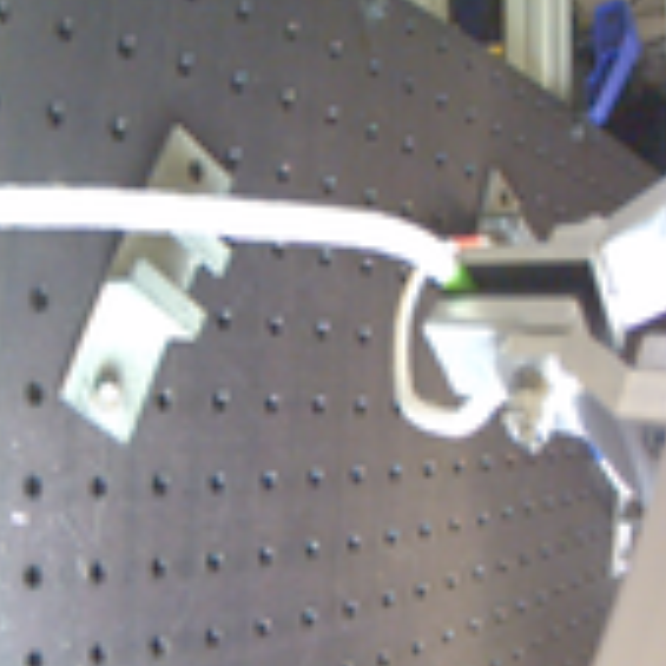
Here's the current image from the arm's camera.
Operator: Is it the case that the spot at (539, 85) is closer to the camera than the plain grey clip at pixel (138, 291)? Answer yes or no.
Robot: no
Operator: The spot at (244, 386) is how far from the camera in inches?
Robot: 9.8
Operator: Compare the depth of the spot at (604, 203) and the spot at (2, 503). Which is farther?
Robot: spot at (604, 203)
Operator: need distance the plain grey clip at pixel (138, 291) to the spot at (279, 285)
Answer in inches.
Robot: 3.0
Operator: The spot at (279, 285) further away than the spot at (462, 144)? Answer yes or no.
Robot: no
